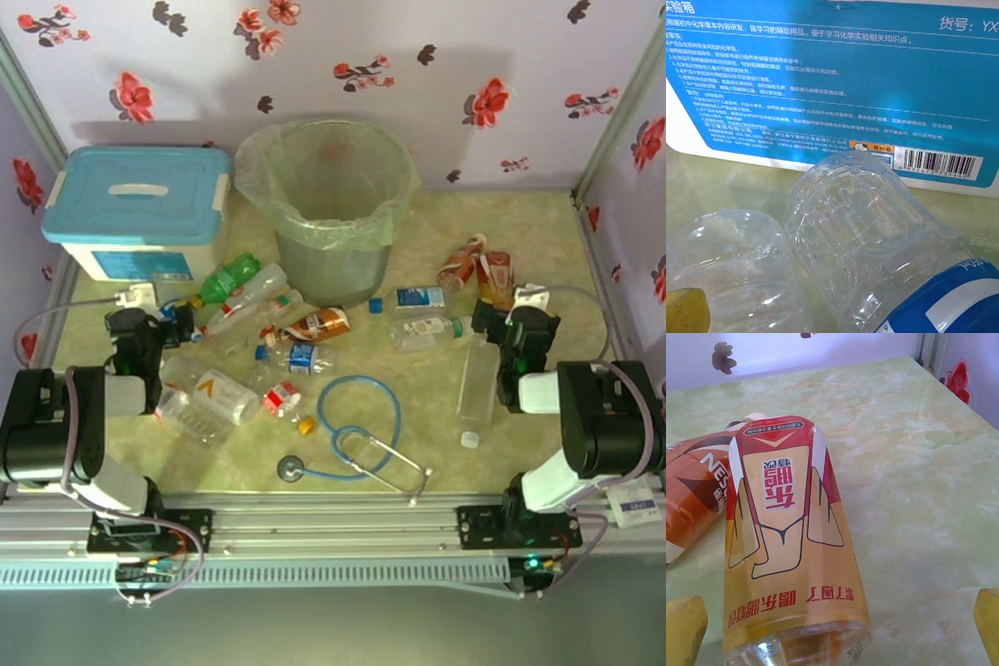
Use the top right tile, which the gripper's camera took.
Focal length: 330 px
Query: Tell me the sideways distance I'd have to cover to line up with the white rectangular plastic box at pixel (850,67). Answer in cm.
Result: Left 1.0 centimeters.
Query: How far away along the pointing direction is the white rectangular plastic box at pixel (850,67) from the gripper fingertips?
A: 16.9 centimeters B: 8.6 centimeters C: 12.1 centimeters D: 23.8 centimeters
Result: B
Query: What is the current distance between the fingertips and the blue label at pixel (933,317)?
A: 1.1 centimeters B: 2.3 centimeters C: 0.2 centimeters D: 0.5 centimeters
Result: B
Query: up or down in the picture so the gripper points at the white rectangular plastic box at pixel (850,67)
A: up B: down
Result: A
